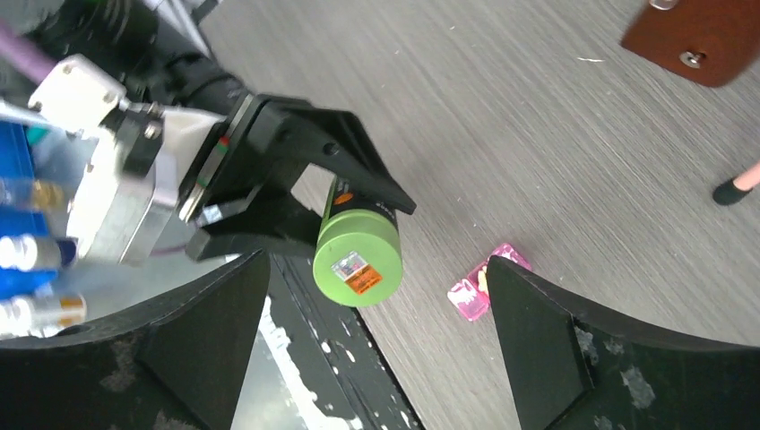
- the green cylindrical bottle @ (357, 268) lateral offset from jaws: 1.1 centimetres to the left.
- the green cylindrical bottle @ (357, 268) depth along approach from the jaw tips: 3.0 centimetres.
